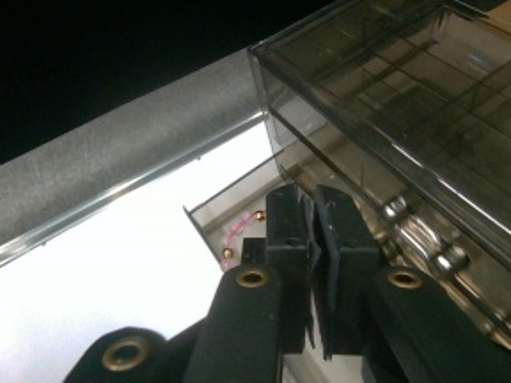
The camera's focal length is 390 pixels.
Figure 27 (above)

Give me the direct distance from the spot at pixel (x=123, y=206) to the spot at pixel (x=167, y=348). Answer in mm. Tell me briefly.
~240 mm

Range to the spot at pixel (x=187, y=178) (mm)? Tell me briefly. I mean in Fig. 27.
Roughly 289 mm.

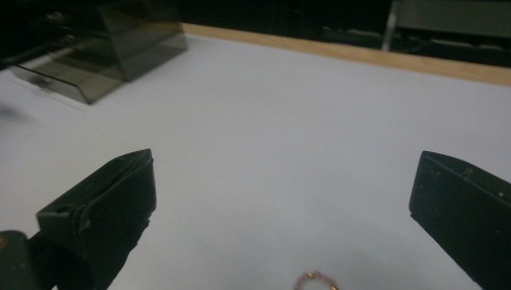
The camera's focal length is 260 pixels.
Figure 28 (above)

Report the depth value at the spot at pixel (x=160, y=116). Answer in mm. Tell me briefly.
320 mm, roughly.

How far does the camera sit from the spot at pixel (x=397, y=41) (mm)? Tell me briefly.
Somewhere near 1414 mm.

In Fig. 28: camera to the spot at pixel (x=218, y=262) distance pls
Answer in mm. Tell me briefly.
179 mm, roughly.

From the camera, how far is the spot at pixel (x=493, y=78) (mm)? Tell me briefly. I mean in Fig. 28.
Approximately 327 mm.

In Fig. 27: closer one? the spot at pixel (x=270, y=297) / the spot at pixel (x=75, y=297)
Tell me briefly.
The nearer one is the spot at pixel (x=270, y=297).

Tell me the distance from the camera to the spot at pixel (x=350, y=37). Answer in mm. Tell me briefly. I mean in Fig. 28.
Depth: 1806 mm.

